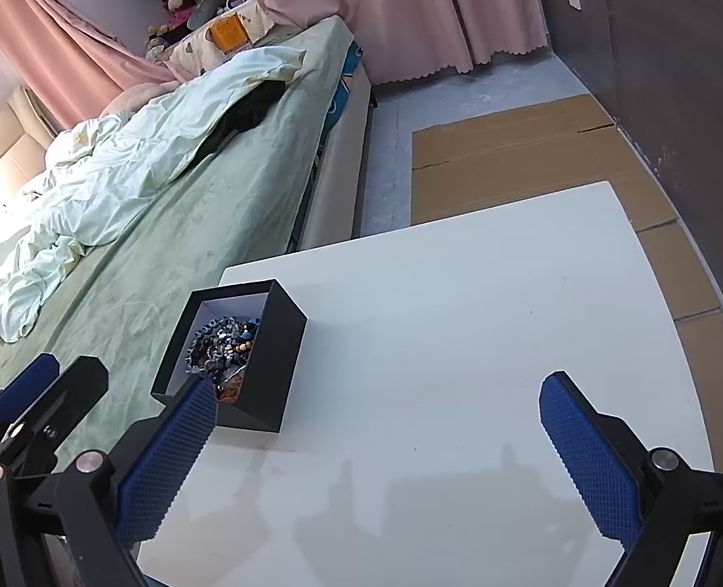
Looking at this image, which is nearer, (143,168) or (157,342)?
(157,342)

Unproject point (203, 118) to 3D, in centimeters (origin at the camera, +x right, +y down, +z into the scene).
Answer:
(-36.1, -38.7, 79.6)

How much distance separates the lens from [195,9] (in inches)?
72.36

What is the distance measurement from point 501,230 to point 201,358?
12.04 inches

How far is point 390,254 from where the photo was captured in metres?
0.392

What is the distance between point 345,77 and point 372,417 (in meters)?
1.212

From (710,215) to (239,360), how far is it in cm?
87.9

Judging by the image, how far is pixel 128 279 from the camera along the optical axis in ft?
1.984

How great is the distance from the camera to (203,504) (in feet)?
0.967

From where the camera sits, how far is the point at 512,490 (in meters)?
0.220

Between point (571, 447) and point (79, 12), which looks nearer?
point (571, 447)

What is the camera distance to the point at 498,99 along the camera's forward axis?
1.321 m

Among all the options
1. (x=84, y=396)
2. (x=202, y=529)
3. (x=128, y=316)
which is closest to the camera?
(x=84, y=396)

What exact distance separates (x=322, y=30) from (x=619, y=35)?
3.291 feet

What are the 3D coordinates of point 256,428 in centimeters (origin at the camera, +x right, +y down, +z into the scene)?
(-8.7, 11.3, 31.5)

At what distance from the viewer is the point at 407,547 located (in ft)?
0.732

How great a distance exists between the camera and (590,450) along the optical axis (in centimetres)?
7.6

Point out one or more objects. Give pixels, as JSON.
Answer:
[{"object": "box", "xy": [243, 355]}]
